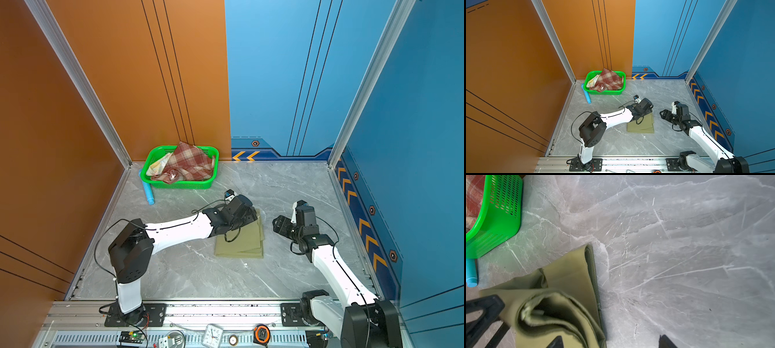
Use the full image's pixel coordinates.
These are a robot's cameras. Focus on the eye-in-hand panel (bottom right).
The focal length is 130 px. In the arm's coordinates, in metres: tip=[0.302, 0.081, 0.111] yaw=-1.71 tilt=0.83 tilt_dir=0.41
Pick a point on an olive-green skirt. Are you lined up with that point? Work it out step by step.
Olive-green skirt: at (570, 276)
Where the gripper would land if lowered vertically: (646, 321)
Offset right in the image ≈ -0.130 m
Offset up in the image ≈ 0.067 m
Image right, in the arm's axes = (cos(yaw), sin(yaw)) = (cos(-1.71), sin(-1.71)) = (-0.139, -0.990)
Image up, in the arm's axes = (-sin(yaw), cos(yaw)) = (0.990, -0.139)
Move = offset right × image right + offset up × image up = -0.130 × (-0.139, -0.990) + 0.067 × (0.990, -0.139) = (0.084, 0.119) m
Target = tip + move = (0.302, 0.081) + (0.084, 0.119) = (0.386, 0.200) m
Distance to move = √(0.084² + 0.119²) = 0.146 m
Lined up (within 0.02 m)? 0.146 ≥ 0.02, so no
